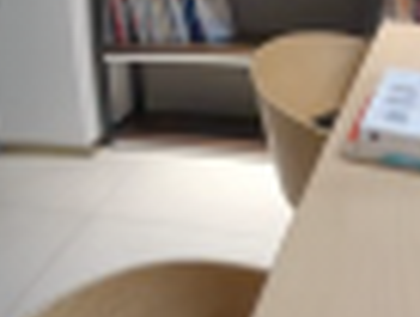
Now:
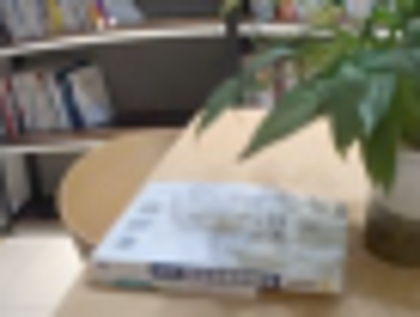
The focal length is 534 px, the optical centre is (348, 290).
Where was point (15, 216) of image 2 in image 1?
[116, 127]
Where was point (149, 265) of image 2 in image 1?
out of view
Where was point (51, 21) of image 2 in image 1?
out of view
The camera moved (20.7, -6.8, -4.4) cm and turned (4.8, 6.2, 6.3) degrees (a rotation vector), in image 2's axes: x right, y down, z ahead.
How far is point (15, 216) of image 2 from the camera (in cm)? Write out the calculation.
In image 1: (116, 127)
Lens distortion: too large to triangulate
Estimated depth ~ 202.6 cm
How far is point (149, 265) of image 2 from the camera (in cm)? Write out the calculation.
In image 1: out of view, so can't triangulate
Estimated depth ~ 49.6 cm
